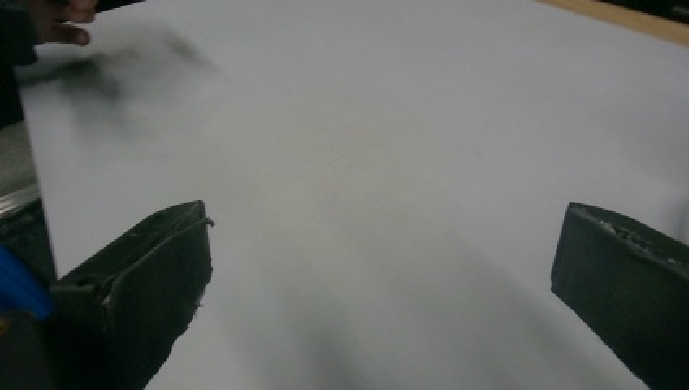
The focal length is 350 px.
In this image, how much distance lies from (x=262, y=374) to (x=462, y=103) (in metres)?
0.239

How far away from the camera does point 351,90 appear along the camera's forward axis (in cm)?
30.4

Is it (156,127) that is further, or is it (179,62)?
(179,62)

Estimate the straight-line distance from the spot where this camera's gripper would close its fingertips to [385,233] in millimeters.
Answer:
97

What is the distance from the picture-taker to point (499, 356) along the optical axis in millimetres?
159

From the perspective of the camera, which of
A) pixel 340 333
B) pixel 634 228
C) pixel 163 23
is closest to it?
pixel 634 228

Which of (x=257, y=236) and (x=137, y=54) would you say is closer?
(x=257, y=236)

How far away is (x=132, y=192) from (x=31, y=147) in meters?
0.118

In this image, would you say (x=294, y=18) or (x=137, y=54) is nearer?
(x=137, y=54)

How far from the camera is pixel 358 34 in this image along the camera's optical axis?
37.0 centimetres

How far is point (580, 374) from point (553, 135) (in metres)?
0.163

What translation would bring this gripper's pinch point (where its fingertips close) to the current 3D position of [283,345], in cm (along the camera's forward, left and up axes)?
(5.6, 3.8, -6.6)

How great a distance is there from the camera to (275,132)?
0.273 metres

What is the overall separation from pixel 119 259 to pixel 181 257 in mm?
13

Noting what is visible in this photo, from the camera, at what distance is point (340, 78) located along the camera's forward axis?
317 millimetres

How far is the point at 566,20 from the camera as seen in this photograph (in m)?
0.365

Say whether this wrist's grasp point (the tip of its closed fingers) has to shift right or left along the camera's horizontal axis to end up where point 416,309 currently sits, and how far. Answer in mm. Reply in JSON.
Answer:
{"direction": "right", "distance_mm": 28}

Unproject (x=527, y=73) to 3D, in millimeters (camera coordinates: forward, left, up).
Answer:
(305, -159, 105)

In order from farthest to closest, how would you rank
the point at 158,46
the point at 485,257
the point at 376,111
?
1. the point at 158,46
2. the point at 376,111
3. the point at 485,257

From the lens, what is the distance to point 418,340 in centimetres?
16.6

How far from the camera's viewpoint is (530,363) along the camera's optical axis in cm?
15.7

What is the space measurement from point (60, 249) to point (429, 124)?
0.259 metres

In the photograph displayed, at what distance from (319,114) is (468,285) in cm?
17.3

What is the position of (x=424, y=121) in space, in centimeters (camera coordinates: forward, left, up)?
(27.2, -6.2, 5.7)

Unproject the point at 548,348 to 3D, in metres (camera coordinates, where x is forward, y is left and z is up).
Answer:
(0.161, -0.094, -0.071)

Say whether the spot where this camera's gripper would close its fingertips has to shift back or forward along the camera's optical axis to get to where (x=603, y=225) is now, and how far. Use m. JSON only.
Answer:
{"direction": "back", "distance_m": 0.039}

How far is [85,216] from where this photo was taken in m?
0.228
